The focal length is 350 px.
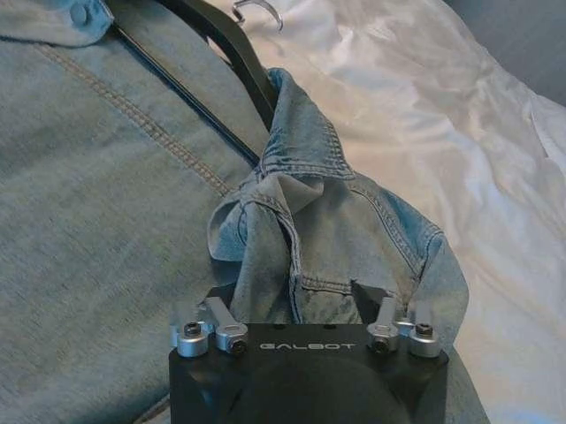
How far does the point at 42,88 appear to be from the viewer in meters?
0.250

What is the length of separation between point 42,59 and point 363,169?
0.346 m

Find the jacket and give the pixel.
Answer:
[292, 222]

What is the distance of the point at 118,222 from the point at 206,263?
0.062 meters

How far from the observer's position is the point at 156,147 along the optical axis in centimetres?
26.6

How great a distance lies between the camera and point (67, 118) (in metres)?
0.245

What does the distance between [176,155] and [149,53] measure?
11.5cm

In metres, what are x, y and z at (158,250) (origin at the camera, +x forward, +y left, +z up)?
(0.222, 0.077, -0.024)

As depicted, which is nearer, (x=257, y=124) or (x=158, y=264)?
(x=158, y=264)

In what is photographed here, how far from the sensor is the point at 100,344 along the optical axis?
18.6cm

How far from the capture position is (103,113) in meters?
0.261

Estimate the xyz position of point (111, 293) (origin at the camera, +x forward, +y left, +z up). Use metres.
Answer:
(0.201, 0.097, -0.047)

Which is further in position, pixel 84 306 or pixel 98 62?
pixel 98 62

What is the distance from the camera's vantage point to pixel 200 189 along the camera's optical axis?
26.0cm

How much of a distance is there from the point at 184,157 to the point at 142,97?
6.7 cm

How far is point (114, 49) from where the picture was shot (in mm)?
302

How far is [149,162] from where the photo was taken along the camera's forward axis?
25.7cm
